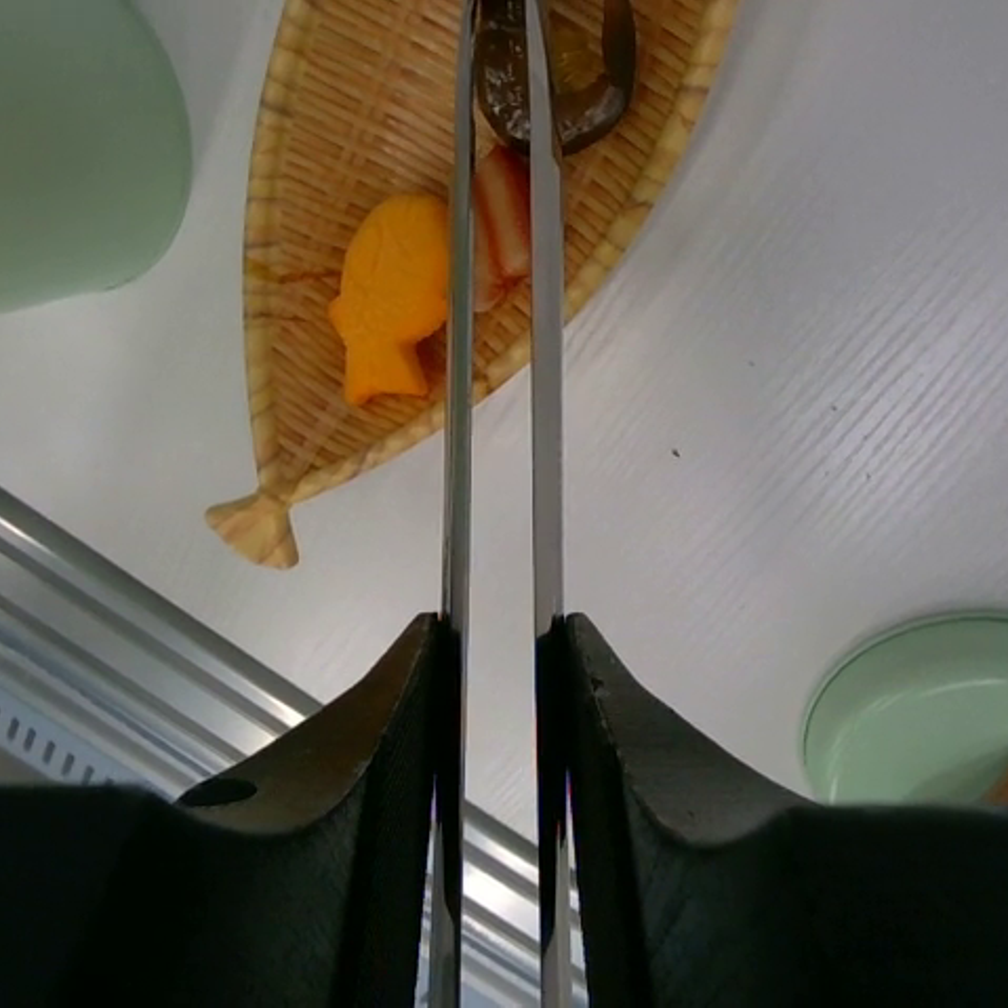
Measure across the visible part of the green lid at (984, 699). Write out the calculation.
Real span ≈ 5.6 cm
Edge pixels: (984, 615), (984, 792)
Span in the image = 792 - 615 = 177 px
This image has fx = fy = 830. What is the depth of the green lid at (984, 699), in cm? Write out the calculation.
Distance from the camera = focal length * real span / span in the image = 830 * 5.6 / 177 = 26.3 cm
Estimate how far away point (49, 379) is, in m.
0.31
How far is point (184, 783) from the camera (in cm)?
38.3
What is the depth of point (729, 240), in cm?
23.6
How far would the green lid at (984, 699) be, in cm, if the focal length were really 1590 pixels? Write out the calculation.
Distance from the camera = focal length * real span / span in the image = 1590 * 5.6 / 177 = 50.3 cm
